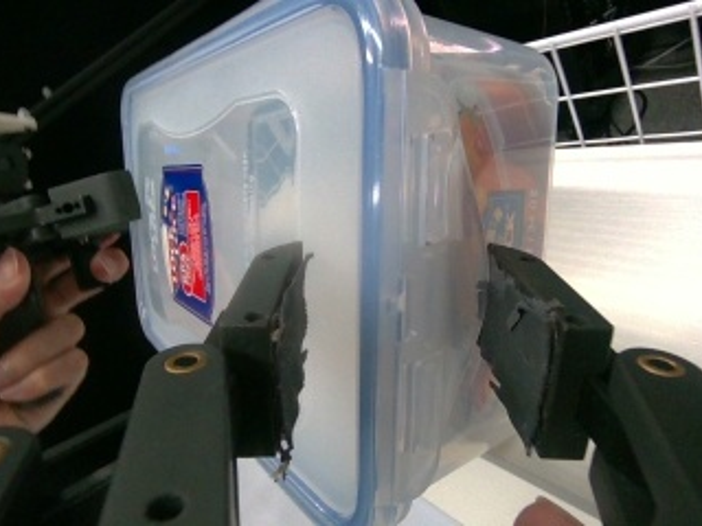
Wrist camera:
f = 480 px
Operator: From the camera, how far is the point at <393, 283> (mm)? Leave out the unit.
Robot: 88
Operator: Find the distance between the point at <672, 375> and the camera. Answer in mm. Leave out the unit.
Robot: 66
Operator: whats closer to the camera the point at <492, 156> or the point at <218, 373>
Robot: point at <218, 373>
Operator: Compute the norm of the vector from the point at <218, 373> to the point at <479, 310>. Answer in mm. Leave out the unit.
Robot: 66
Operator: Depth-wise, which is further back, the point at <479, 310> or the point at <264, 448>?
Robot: point at <479, 310>
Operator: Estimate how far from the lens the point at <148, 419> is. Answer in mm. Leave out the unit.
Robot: 55
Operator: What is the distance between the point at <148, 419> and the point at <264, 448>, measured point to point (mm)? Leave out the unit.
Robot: 26
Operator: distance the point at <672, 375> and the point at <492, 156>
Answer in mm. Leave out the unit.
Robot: 74
